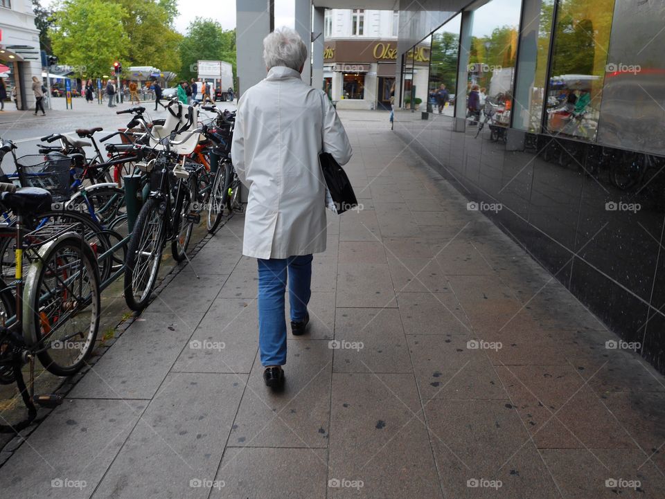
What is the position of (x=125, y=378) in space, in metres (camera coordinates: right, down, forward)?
(-1.20, 0.75, 3.44)

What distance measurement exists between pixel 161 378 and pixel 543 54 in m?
5.00

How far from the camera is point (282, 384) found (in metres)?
3.32

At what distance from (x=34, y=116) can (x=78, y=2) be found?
32224 mm

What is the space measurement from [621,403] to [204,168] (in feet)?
17.1

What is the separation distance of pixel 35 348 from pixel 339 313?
2081 mm

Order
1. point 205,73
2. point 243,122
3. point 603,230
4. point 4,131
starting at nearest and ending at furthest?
1. point 243,122
2. point 603,230
3. point 4,131
4. point 205,73

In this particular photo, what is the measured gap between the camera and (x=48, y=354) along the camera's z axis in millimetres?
3234

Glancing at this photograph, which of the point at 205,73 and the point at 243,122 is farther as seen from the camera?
the point at 205,73

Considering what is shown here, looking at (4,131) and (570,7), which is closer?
(570,7)

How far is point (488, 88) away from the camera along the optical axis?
8.47 meters

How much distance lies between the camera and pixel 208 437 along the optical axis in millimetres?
2873

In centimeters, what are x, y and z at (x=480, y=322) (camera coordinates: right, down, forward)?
(106, 52, 424)

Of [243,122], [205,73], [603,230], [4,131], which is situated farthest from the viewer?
[205,73]

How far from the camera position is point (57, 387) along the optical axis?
3.37 meters

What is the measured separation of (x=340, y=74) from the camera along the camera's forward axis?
48.5 m

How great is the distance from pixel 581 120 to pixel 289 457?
3888mm

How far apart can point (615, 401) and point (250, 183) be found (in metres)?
2.32

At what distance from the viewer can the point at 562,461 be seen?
2.69m

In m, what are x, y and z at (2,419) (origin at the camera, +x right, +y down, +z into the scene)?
(-1.68, 0.87, 3.02)

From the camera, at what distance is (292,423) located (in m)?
2.98

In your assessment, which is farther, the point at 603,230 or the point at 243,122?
the point at 603,230

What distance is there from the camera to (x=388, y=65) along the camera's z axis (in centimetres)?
4588
